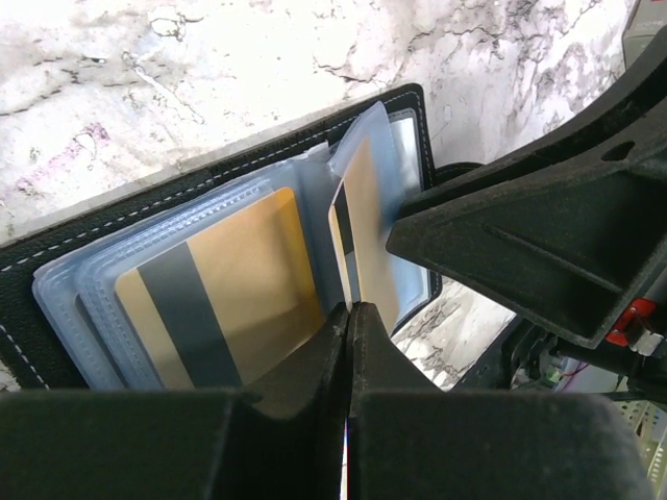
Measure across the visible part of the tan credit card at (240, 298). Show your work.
Physical span: about 5.3 cm
Endpoints: (146, 349), (309, 262)
Span in the image = sqrt((309 - 146)^2 + (349 - 262)^2) = 185 px
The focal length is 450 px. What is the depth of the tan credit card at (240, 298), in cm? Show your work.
Distance from the camera = focal length * physical span / span in the image = 450 * 5.3 / 185 = 12.9 cm
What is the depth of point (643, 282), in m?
0.140
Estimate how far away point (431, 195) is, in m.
0.179
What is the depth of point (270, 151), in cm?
13.4
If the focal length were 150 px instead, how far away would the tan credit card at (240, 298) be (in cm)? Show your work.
Distance from the camera = focal length * physical span / span in the image = 150 * 5.3 / 185 = 4.3 cm
